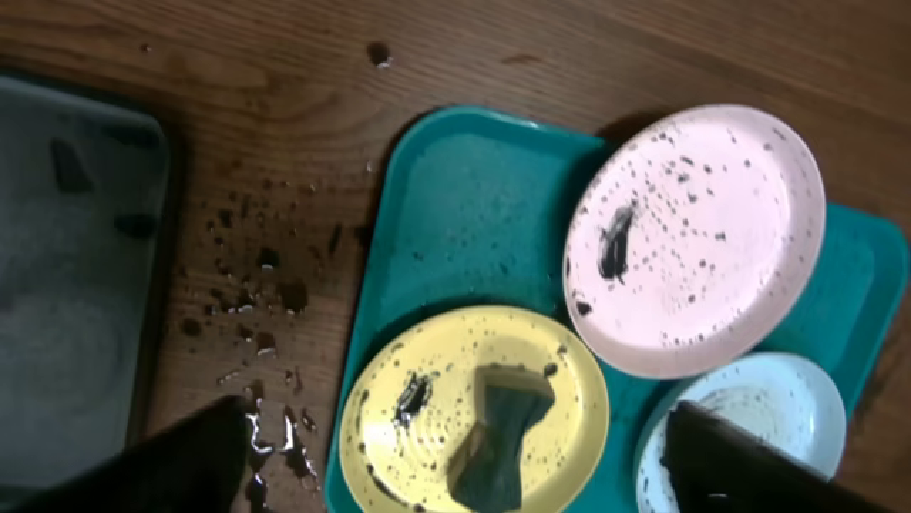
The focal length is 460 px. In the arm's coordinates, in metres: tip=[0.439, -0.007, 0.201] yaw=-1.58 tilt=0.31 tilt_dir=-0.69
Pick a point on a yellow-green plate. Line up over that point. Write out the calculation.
Yellow-green plate: pixel (473, 337)
Going straight down, the gripper lands at: (389, 244)
Gap right in the picture: about 0.055 m
Gap up in the picture: about -0.066 m
Picture right, in the arm's axes = (cos(yaw), sin(yaw)) = (cos(-1.58), sin(-1.58)) = (-0.009, -1.000)
Picture up, in the arm's axes = (-sin(yaw), cos(yaw)) = (1.000, -0.009)
Move = gap right * picture right + gap up * picture up = 0.055 * (-0.009, -1.000) + (-0.066) * (1.000, -0.009) = (-0.066, -0.054) m
Target = tip + move = (0.439, -0.007) + (-0.066, -0.054) = (0.373, -0.061) m
Distance to move = sqrt((-0.066)^2 + (-0.054)^2) = 0.085 m
Lined up to begin with (within 0.02 m)? 0.085 >= 0.02, so no
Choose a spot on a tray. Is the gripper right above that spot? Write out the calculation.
Tray: pixel (491, 171)
Going straight down, the gripper lands at: (389, 244)
Gap right in the picture: about 0.065 m
Gap up in the picture: about 0.045 m
Picture right, in the arm's axes = (cos(yaw), sin(yaw)) = (cos(-1.58), sin(-1.58)) = (-0.009, -1.000)
Picture up, in the arm's axes = (-sin(yaw), cos(yaw)) = (1.000, -0.009)
Move = gap right * picture right + gap up * picture up = 0.065 * (-0.009, -1.000) + 0.045 * (1.000, -0.009) = (0.044, -0.065) m
Target = tip + move = (0.439, -0.007) + (0.044, -0.065) = (0.483, -0.072) m
Distance to move = sqrt(0.044^2 + (-0.065)^2) = 0.078 m
Lined up (within 0.02 m)? 0.078 >= 0.02, so no
